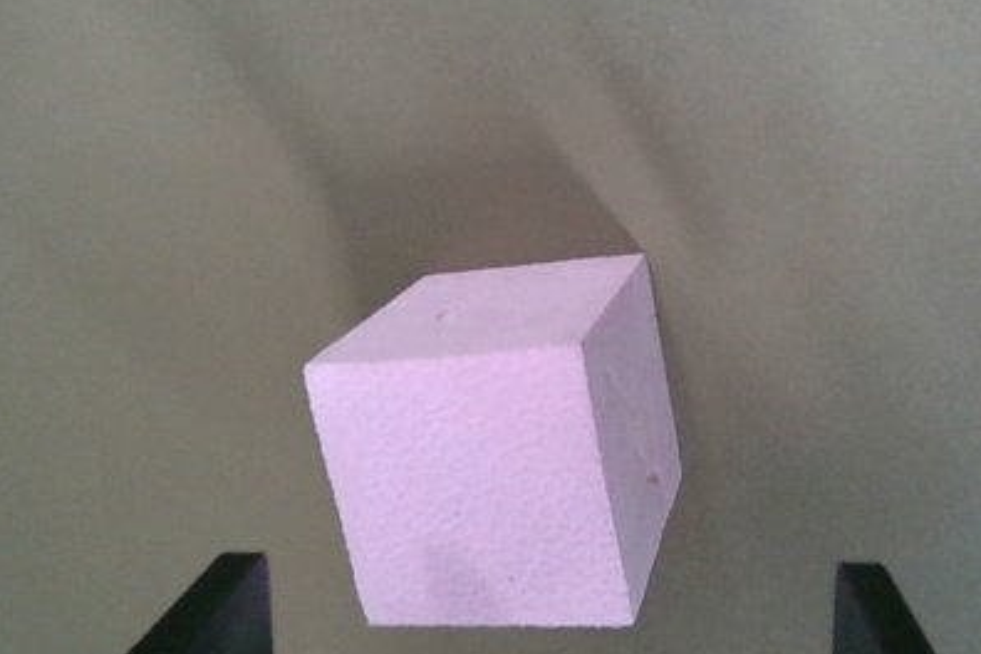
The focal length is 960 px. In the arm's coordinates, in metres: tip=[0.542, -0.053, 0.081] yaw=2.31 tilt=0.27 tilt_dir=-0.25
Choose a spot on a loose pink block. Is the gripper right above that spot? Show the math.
Loose pink block: pixel (496, 447)
Where the gripper would land: (590, 537)
Error right in the image ≈ -0.018 m
Error up in the image ≈ 0.017 m
Image right, in the arm's axes = (cos(yaw), sin(yaw)) = (cos(2.31), sin(2.31)) = (-0.674, 0.739)
Image up, in the arm's axes = (-sin(yaw), cos(yaw)) = (-0.739, -0.674)
Move = error right · image right + error up · image up = -0.018 · (-0.674, 0.739) + 0.017 · (-0.739, -0.674) = (0.000, -0.025) m
Goal = tip + move = (0.542, -0.053) + (0.000, -0.025) = (0.542, -0.078) m
Length of the move = √(0.000² + (-0.025)²) = 0.025 m
Lined up (within 0.02 m)? 0.025 ≥ 0.02, so no
